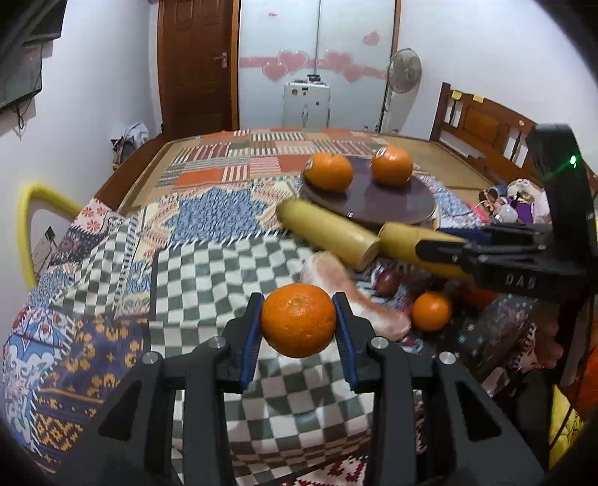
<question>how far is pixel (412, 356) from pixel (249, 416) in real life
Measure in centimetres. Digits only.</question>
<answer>10.8</answer>
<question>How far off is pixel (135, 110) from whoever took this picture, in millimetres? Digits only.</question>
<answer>1533</answer>
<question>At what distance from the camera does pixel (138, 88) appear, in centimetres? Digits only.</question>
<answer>147.3</answer>
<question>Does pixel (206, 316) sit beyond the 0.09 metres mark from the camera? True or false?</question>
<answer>true</answer>
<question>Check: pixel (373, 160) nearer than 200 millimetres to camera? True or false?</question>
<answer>false</answer>
